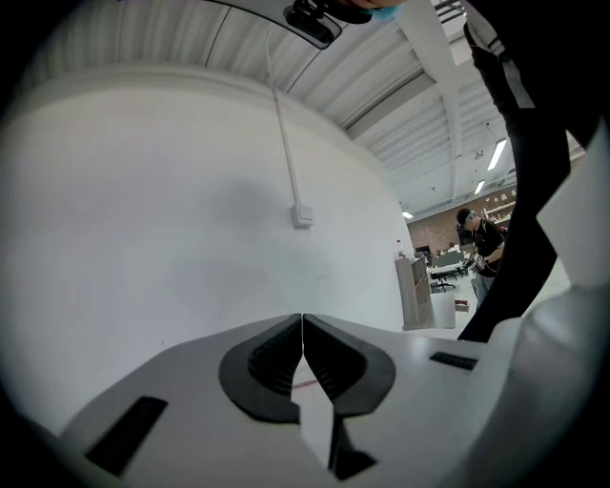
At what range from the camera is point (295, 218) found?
0.554 meters

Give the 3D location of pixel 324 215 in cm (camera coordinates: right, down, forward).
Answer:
(10.2, -13.6, 71.0)

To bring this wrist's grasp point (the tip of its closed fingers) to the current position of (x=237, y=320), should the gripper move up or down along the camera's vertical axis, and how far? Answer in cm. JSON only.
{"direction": "down", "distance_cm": 17.2}

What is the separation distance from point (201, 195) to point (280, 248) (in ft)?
1.046

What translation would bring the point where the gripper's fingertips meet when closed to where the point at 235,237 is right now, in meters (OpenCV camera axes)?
(-0.222, -0.070, 0.317)

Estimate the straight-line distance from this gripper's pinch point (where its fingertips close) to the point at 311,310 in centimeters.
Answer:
46.2

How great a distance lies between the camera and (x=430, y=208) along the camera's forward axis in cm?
422.6

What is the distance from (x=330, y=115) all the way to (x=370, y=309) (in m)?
1.855

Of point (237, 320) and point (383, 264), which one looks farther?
point (383, 264)

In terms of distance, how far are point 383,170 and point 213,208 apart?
7.759 feet

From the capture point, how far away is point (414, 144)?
1.640 m

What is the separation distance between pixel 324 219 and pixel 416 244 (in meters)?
6.081

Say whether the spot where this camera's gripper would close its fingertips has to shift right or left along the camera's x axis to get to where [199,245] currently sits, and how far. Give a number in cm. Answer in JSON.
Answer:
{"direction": "left", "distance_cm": 30.5}

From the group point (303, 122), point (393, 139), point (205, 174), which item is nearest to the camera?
point (205, 174)

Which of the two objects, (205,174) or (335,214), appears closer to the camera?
(205,174)

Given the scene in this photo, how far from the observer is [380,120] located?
1185mm

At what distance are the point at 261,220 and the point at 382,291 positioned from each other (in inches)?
35.04

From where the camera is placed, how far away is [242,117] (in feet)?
1.837

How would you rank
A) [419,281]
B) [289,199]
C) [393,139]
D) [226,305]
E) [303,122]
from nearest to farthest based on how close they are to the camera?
[226,305], [289,199], [303,122], [419,281], [393,139]

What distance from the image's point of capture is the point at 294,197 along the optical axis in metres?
0.618

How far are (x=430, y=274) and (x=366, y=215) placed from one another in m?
3.559

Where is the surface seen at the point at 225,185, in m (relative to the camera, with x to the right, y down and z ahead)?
(-0.271, -0.199, 0.442)

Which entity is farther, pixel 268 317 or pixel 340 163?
pixel 340 163

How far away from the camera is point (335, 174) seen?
90.8cm

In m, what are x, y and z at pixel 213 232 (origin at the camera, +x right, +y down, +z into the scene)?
(-0.270, -0.033, 0.390)

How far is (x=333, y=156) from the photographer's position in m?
0.973

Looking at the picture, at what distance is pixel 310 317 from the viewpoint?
0.094 meters
